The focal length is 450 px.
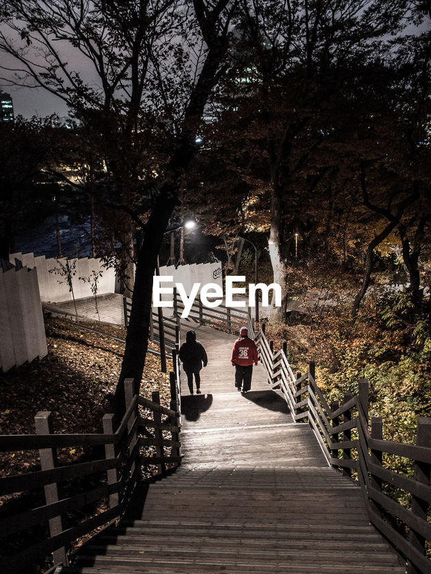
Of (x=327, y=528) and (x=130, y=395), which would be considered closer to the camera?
(x=327, y=528)

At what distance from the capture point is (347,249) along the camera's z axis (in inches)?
1251

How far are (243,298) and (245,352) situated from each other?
18330 mm

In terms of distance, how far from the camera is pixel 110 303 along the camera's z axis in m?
24.6

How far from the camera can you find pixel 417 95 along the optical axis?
1687 cm

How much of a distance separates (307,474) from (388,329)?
1423cm

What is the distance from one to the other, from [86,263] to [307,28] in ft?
55.7

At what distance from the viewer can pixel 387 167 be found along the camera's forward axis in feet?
61.7

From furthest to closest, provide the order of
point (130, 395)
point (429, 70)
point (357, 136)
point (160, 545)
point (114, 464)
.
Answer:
point (357, 136) > point (429, 70) > point (130, 395) > point (114, 464) > point (160, 545)

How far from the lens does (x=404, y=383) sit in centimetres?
1264

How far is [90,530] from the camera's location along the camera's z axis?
12.8ft

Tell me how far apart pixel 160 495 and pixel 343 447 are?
249 centimetres

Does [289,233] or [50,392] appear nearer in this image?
[50,392]

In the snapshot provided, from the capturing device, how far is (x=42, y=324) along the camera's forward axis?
1134cm

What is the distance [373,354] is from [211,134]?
9.46 meters

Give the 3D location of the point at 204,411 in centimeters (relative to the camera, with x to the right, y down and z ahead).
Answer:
(-26, 316, 1141)

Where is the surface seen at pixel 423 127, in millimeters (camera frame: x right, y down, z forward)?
(7972, -6108, 17297)

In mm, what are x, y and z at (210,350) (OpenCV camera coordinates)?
(-207, 2616, 18680)

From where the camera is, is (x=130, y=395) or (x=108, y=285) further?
(x=108, y=285)

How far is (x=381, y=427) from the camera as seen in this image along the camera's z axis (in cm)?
439

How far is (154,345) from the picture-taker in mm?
18950

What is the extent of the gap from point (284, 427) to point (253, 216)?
20.2 meters

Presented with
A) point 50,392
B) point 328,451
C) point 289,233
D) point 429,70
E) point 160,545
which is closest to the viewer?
point 160,545
